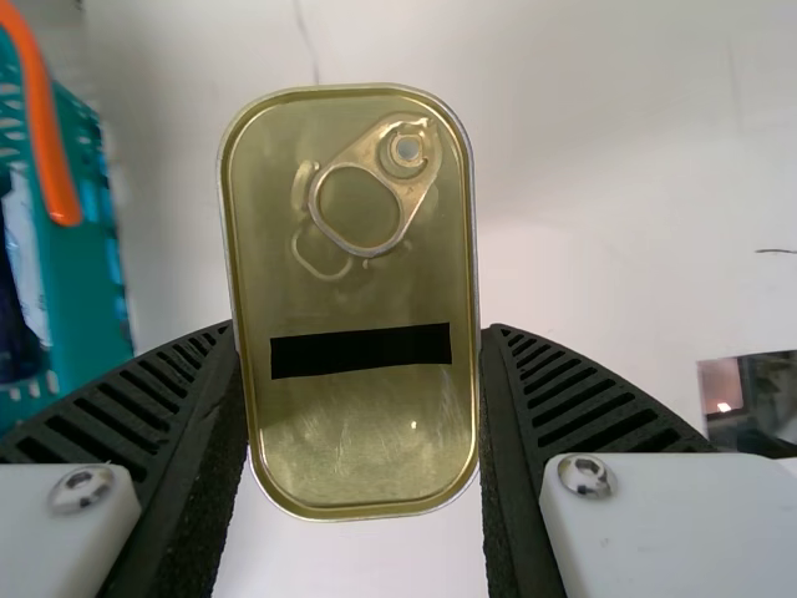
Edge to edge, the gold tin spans 6 cm.
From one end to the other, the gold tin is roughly 10 cm.
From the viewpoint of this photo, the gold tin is 11 cm away.
